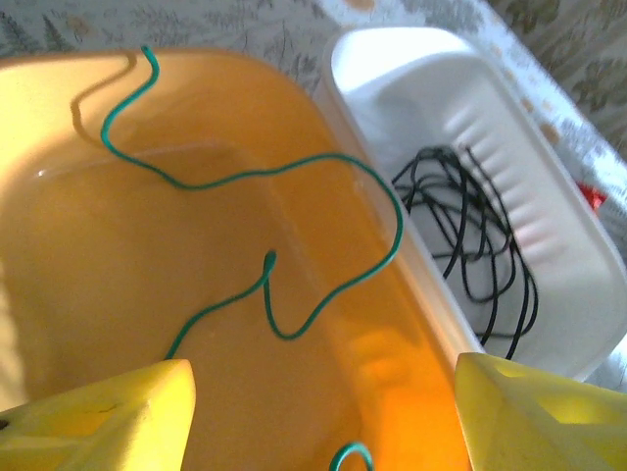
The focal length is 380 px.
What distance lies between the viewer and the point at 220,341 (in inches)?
7.71

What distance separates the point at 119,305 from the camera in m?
0.183

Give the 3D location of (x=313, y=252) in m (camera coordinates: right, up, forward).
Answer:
(-0.002, -0.010, 0.230)

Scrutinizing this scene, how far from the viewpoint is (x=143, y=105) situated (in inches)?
7.58

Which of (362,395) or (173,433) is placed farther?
(362,395)

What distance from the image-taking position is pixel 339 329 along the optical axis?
22.2cm

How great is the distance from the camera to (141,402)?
2.79 inches

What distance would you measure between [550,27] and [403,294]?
20.04 inches

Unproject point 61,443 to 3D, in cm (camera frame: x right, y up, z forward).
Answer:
(-4.0, -3.2, 5.9)

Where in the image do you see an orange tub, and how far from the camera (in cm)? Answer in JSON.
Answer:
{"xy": [78, 265], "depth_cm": 18.3}

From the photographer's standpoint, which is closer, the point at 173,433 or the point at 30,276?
the point at 173,433

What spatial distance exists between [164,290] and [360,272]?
0.333 ft

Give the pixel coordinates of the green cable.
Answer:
(235,177)

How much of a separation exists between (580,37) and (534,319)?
41.1 centimetres

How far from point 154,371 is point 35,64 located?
0.449 ft

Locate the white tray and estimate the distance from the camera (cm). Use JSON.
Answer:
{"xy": [411, 69], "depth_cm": 30.5}

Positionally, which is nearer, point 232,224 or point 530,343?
point 232,224

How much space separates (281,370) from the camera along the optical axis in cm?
20.2

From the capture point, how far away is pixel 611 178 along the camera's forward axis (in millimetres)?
436

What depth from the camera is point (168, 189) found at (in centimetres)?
21.6
